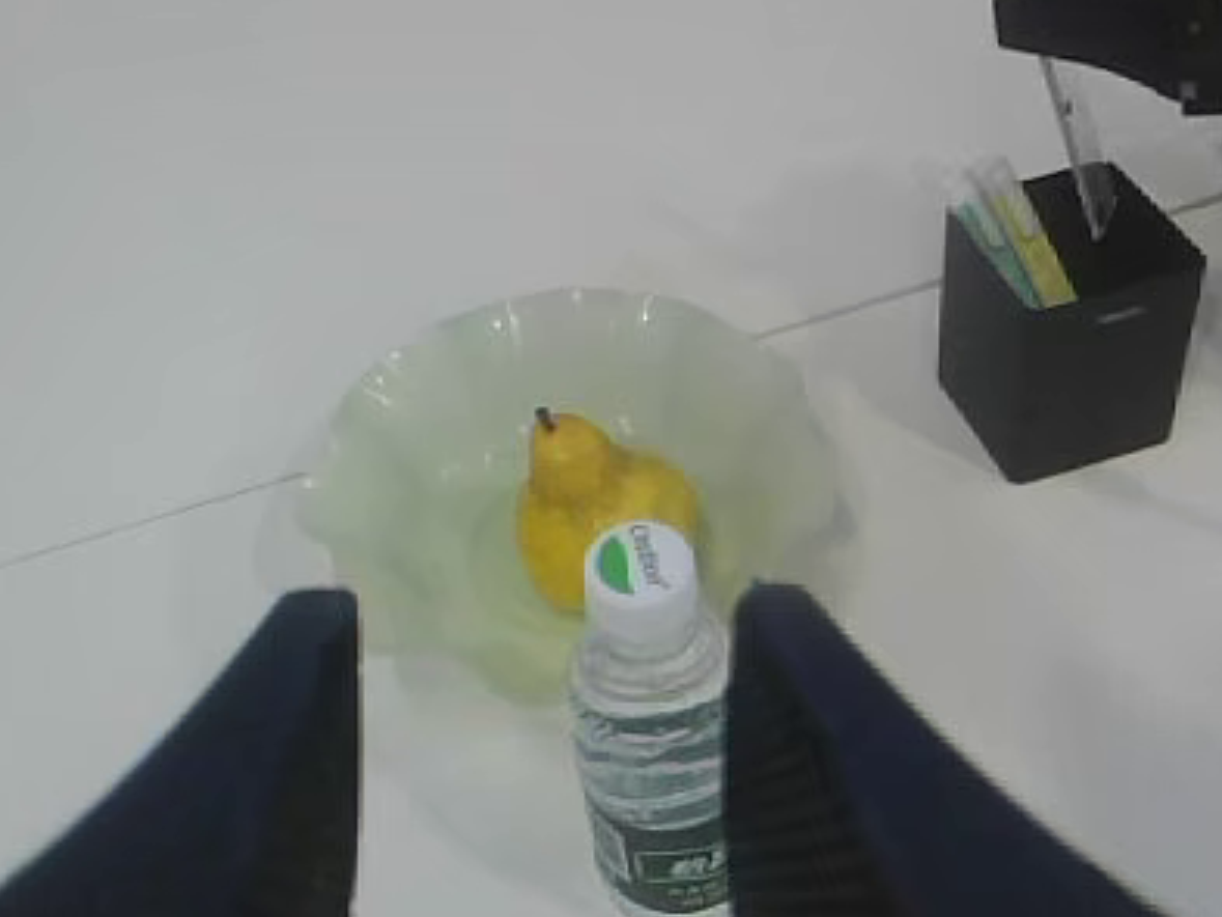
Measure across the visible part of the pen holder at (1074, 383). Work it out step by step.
Actual span ~ 11.7 cm
Opposite edges: (940, 357), (1199, 280)
Span in pixels = sqrt((1199 - 940)**2 + (357 - 280)**2) = 270 px
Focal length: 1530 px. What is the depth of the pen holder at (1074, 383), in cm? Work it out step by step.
Depth = focal length * actual span / span in pixels = 1530 * 11.7 / 270 = 66.3 cm
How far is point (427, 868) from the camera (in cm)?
56.0
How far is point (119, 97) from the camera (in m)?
0.985
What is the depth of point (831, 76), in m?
0.892
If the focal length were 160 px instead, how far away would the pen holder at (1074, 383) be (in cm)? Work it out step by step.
Depth = focal length * actual span / span in pixels = 160 * 11.7 / 270 = 6.9 cm
